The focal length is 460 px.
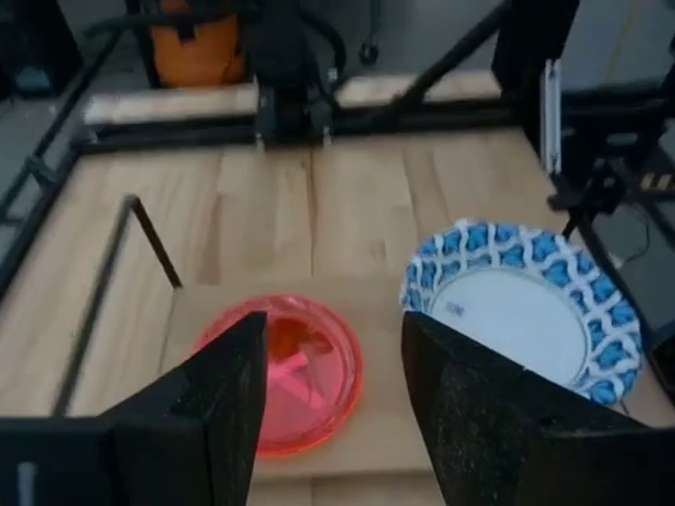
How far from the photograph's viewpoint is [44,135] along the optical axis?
2.529 m

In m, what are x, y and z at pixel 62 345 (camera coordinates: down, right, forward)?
(0.104, -0.311, 0.488)

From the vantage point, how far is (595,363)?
370mm

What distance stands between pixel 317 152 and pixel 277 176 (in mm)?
81

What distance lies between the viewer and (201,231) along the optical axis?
61.2 cm

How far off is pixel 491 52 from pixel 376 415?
2.193 feet

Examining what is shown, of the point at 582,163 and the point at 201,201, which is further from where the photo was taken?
the point at 582,163

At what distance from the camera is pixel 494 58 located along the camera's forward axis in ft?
2.553

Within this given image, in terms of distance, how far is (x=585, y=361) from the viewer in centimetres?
37.8

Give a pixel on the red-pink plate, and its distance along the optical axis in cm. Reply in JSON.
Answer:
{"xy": [286, 373], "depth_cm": 41.3}

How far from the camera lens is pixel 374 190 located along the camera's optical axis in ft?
2.172

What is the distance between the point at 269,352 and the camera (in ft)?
1.401

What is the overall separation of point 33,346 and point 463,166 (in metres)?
0.617

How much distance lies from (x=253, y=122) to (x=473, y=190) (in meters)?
0.383

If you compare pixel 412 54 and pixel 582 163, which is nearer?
pixel 582 163

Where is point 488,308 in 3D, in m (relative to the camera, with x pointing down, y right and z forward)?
(0.052, 0.139, 0.434)

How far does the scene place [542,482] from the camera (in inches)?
2.31

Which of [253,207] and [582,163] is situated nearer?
[253,207]
